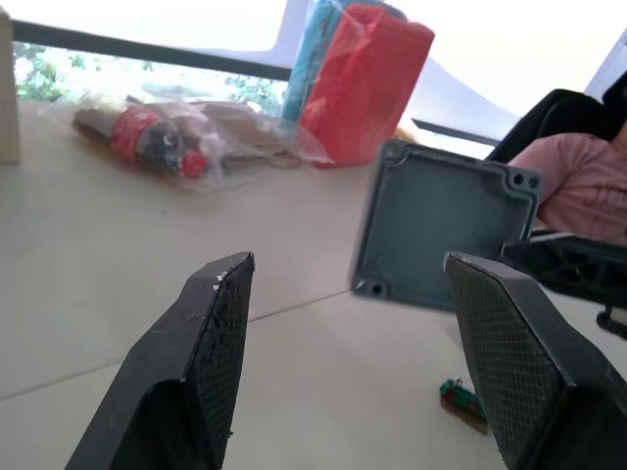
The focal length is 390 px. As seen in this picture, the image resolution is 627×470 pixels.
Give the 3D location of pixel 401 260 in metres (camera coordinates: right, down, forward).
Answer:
(0.037, 0.011, 0.163)

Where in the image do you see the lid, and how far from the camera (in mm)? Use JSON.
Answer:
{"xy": [447, 222], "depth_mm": 165}

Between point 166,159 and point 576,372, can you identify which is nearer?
point 576,372

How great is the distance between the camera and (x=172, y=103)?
1.509 feet

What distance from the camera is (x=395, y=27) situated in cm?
50.3

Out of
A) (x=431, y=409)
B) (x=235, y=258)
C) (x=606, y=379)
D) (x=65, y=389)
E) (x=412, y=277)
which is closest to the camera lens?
(x=606, y=379)

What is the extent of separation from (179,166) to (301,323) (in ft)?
0.699

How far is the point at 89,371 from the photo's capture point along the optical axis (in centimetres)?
23.5

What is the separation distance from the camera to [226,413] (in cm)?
7.1

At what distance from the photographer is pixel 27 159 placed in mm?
387

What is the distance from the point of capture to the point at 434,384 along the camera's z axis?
318 millimetres

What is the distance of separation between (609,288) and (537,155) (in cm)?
87.9

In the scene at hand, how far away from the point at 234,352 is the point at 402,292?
100mm

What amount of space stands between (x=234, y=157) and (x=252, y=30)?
1.182ft

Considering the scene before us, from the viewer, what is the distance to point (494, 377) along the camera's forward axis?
74 mm

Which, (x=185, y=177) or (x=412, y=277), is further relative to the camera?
(x=185, y=177)

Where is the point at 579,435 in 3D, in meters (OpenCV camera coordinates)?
(0.039, 0.030, 0.056)

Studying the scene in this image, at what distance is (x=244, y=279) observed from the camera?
89 millimetres
